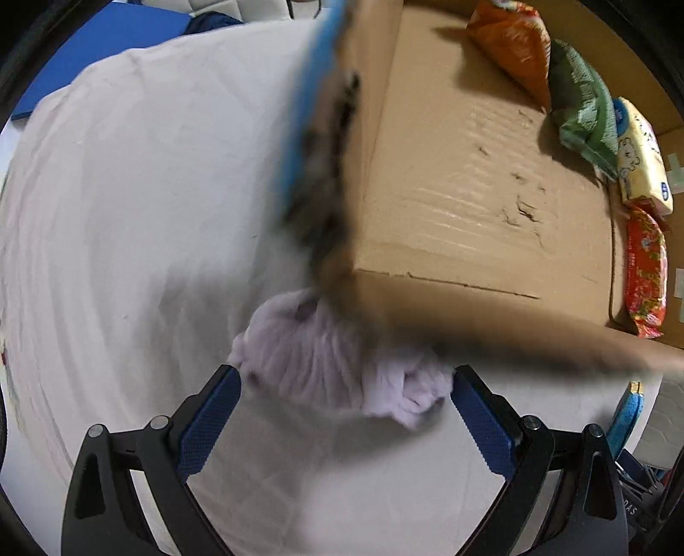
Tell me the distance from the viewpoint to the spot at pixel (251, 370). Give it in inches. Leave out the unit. 4.8
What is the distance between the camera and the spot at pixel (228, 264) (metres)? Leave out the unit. 0.138
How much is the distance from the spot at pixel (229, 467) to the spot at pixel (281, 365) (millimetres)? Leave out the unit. 108
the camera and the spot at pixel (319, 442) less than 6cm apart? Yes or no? no
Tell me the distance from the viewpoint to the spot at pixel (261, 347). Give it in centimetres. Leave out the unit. 12.0
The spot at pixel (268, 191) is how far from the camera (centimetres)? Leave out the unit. 13.6
